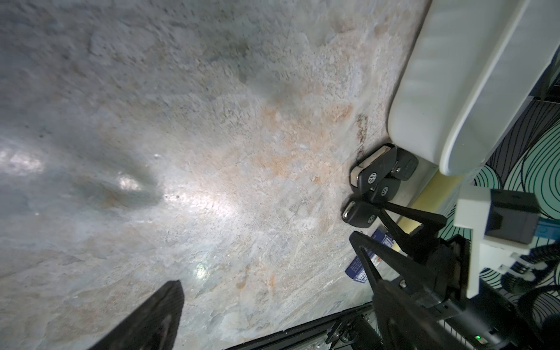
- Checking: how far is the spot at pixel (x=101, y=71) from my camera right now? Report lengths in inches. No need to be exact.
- Close to 3 inches.
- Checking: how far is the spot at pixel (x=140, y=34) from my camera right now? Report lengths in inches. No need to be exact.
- Close to 3 inches.
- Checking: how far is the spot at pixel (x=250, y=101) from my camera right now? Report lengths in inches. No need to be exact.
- Close to 5 inches.
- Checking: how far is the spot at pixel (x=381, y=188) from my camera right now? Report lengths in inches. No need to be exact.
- Close to 9 inches.
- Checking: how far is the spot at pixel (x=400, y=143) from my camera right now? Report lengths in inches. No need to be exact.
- Close to 8 inches.
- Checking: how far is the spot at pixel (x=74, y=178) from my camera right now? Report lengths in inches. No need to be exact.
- Close to 4 inches.
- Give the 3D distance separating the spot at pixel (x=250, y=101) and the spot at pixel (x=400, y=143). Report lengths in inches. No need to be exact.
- About 6 inches apart.
